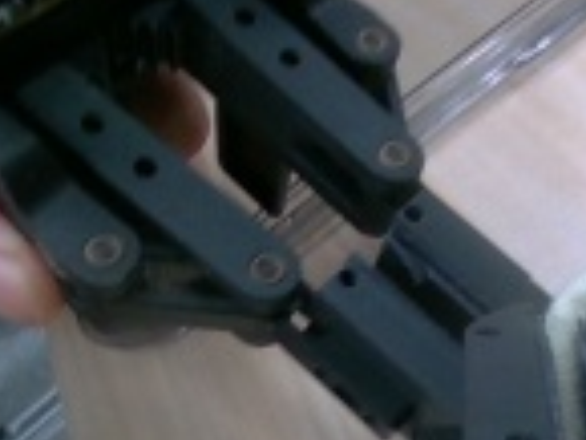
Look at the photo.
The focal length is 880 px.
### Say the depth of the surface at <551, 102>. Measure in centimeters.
20.3

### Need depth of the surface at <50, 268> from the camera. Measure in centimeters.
13.5

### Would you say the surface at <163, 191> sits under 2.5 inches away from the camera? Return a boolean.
False

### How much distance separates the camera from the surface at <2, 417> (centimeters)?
146.1

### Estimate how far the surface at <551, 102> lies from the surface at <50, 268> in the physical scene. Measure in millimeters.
121

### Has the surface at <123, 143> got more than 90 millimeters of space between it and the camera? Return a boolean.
True

